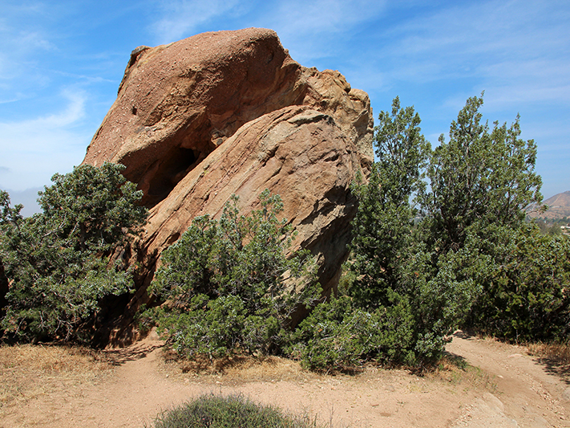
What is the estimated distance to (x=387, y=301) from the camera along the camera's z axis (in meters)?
9.95

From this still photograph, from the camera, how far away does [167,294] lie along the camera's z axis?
8.83 metres

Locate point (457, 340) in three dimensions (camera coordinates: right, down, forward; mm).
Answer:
(6316, 4638, 13317)

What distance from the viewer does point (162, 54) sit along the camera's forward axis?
1289 centimetres

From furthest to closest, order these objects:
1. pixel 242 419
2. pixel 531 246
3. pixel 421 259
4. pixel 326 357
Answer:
pixel 531 246 > pixel 421 259 > pixel 326 357 > pixel 242 419

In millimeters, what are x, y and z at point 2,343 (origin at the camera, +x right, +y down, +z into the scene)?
(-6612, 3016, 8651)

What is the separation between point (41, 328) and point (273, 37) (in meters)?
11.2

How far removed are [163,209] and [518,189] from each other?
13200mm

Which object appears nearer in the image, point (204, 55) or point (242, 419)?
point (242, 419)

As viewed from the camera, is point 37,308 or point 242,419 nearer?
point 242,419

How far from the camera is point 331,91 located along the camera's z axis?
1504 cm

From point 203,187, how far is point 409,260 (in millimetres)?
6214

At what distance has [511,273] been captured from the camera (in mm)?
12219

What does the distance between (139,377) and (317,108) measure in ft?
36.6

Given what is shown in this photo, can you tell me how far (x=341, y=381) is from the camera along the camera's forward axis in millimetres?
7722

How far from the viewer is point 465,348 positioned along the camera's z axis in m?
12.3

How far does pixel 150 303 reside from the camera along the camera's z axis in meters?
10.5

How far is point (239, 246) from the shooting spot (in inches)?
363

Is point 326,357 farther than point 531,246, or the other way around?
point 531,246

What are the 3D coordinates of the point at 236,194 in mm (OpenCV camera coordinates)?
(-1343, -539, 10255)

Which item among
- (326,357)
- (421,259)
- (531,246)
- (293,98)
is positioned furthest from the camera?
(293,98)

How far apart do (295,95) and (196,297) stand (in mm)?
9163

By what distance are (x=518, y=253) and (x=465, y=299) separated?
4872mm
